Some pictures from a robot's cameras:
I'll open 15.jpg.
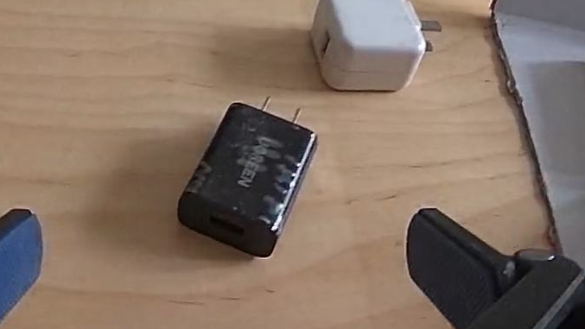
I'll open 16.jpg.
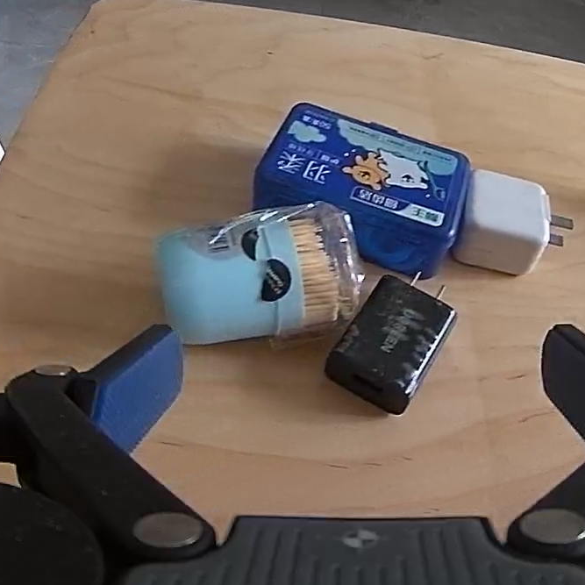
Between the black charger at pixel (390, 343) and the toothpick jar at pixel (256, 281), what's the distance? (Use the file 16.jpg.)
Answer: About 0.048 metres.
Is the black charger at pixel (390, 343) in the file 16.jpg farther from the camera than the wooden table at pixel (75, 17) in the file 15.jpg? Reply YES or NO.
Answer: NO.
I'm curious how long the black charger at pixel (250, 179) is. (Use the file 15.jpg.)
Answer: About 0.043 metres.
